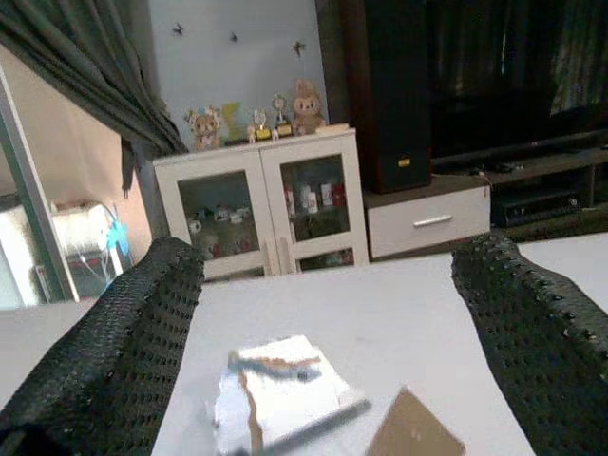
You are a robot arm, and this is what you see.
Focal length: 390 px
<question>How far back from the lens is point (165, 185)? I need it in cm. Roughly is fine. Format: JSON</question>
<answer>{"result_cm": 116}</answer>
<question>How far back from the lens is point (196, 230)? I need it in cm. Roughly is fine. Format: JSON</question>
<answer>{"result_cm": 124}</answer>
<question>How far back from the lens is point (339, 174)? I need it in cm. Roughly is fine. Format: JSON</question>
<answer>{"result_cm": 127}</answer>
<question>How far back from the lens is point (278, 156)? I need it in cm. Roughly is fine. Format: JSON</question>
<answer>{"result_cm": 120}</answer>
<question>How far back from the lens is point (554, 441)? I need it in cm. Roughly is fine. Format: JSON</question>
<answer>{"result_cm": 7}</answer>
